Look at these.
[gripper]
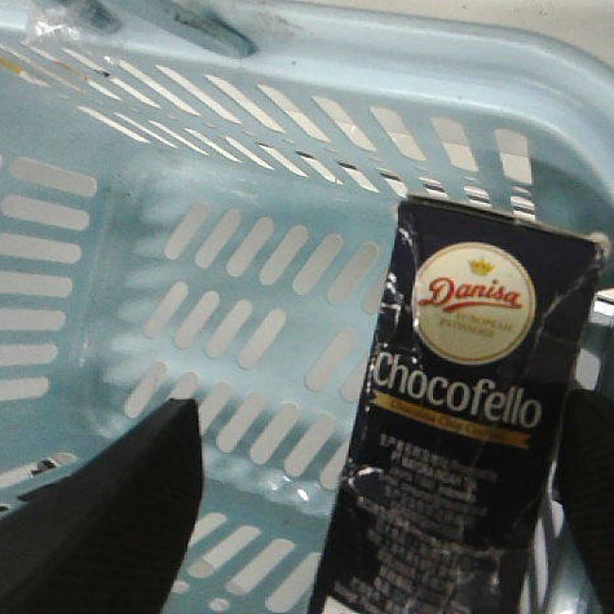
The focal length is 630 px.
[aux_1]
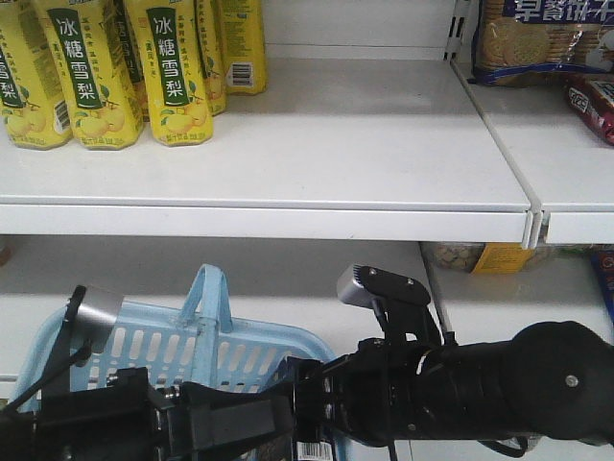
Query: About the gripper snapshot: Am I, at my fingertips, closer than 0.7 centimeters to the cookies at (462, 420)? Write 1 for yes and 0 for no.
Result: 0
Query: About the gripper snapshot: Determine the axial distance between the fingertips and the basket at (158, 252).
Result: 20.6 centimeters
